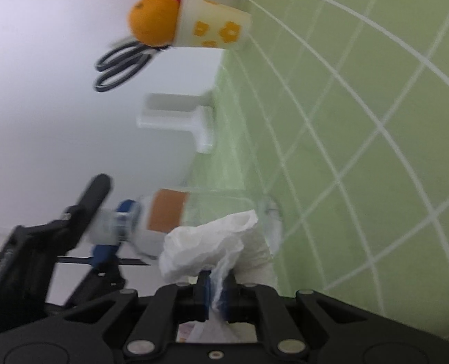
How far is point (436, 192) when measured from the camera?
0.07 metres

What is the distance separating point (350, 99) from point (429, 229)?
0.245 ft

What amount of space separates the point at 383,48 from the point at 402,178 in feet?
0.20

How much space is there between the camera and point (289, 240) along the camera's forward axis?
164mm

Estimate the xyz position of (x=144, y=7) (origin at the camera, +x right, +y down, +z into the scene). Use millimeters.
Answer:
(-79, -183, 208)

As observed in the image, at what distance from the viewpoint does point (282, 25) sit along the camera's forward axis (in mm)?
183

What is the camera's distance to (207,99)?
1.354 ft

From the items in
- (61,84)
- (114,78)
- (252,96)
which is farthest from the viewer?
(61,84)

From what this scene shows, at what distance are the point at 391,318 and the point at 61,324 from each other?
11.8cm

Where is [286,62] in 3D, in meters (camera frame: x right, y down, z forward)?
(0.048, -0.093, 0.178)

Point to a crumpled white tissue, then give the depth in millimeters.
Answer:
(209, 243), 118 millimeters

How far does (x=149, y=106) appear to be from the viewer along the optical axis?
15.90 inches

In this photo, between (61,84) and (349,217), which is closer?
(349,217)

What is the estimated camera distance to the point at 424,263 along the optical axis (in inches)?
2.67

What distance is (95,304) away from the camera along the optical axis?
0.07 metres

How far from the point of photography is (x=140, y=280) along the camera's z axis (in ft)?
2.43

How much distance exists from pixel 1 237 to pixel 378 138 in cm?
96.7

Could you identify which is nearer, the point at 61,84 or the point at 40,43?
the point at 40,43
